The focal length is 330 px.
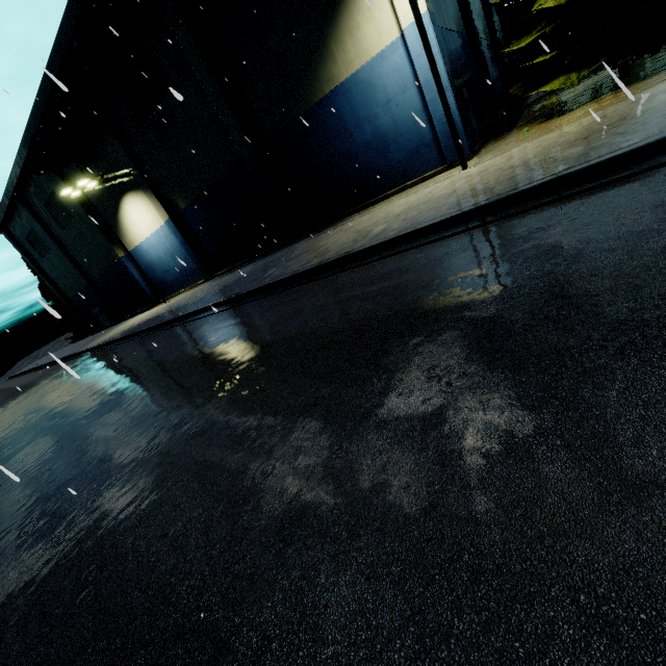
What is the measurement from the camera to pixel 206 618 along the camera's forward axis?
6.91 feet

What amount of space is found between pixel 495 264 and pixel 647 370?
2614 mm

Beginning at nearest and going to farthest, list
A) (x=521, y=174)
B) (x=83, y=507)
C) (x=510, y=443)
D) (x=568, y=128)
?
(x=510, y=443) < (x=83, y=507) < (x=521, y=174) < (x=568, y=128)

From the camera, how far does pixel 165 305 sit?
23.3 meters

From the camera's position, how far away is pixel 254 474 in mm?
3113

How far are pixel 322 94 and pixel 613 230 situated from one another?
51.1 ft

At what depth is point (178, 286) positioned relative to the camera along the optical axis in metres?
29.9

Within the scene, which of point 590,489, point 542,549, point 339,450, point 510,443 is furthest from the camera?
point 339,450

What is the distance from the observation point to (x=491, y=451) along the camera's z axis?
215 centimetres

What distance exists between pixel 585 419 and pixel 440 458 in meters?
0.90

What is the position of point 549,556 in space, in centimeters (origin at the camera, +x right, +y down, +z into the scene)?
(101, 104, 155)

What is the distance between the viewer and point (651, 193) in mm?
4078

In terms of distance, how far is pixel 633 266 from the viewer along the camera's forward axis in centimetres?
305

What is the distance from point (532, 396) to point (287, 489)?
2.00 meters

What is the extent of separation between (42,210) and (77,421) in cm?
3731

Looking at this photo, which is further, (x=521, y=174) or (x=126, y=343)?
(x=126, y=343)

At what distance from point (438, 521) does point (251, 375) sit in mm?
3865

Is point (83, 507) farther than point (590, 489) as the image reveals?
Yes

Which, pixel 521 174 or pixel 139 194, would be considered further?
pixel 139 194

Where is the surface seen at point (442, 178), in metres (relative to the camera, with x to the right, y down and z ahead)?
(4.32, -6.08, 13.11)

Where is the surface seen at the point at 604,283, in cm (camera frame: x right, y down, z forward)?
(248, -45, 305)

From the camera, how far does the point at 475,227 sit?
6.11 metres

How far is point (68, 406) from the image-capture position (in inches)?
406
